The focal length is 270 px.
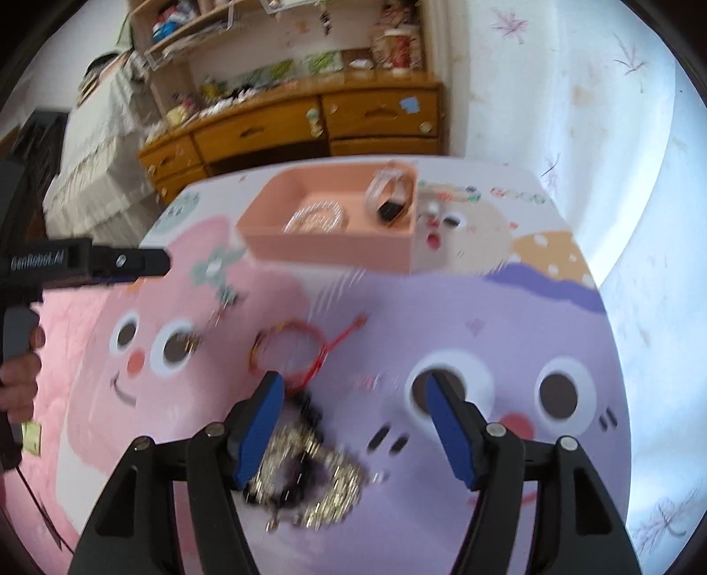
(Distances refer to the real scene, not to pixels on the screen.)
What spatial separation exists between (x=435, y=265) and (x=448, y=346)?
0.08 metres

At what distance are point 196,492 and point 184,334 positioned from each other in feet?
0.78

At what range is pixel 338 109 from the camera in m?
0.63

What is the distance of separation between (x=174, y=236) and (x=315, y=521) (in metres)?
0.42

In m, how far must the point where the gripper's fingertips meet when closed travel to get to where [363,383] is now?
0.07

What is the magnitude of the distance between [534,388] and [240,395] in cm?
23.2

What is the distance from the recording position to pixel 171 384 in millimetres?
208

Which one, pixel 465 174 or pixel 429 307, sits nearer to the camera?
pixel 429 307

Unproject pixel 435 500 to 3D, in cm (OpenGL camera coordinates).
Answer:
(5.3, -12.7, -13.7)

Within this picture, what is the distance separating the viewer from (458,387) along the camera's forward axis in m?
0.18

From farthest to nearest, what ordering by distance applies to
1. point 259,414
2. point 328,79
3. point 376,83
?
point 328,79 > point 376,83 > point 259,414

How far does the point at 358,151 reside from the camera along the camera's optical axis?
74.5cm

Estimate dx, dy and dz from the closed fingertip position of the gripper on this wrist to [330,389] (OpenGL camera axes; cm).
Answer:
(-1.9, -2.5, -6.3)

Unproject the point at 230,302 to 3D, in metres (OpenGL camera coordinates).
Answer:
(-0.124, 0.002, -0.251)

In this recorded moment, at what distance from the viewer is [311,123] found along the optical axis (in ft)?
2.21

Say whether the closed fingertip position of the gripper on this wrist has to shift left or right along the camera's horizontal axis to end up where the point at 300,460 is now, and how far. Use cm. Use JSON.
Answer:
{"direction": "left", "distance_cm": 3.6}

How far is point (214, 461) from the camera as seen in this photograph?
2.30 inches

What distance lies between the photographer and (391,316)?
0.22 metres

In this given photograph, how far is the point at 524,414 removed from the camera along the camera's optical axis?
15.7 centimetres

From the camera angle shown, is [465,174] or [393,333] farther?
[465,174]

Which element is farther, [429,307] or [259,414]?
[429,307]

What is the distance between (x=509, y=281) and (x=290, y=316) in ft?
0.67

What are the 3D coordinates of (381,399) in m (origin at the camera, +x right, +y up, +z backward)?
(0.019, -0.067, -0.183)

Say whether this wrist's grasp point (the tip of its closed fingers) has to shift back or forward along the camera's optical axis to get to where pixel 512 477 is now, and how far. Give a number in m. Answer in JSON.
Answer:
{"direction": "back", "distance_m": 0.078}

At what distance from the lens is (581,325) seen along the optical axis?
0.604 ft

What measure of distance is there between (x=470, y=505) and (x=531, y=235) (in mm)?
272

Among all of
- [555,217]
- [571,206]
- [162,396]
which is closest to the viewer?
[162,396]
